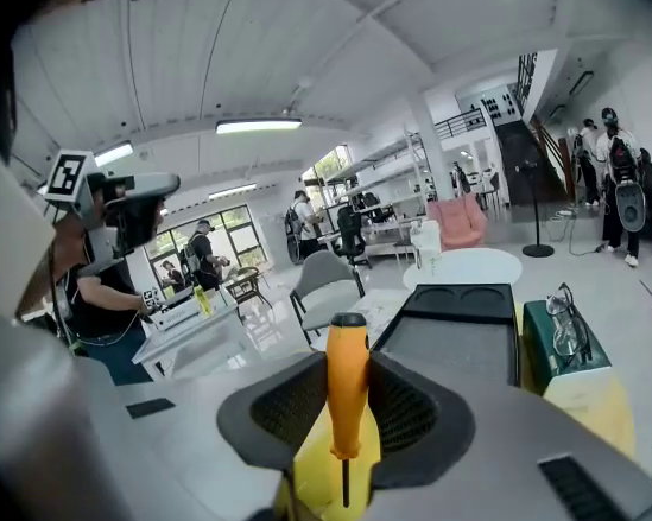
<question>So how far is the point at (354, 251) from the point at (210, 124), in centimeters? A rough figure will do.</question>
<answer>282 cm</answer>
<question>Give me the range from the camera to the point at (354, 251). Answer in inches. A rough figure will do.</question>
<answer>115 in</answer>
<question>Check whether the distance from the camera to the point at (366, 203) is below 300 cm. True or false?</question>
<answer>false</answer>
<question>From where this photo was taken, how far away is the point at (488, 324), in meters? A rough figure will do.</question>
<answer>0.20 m</answer>
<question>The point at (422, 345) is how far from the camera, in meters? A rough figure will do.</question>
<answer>0.23 m</answer>
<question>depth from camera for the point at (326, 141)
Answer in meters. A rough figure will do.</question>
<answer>3.80 m</answer>
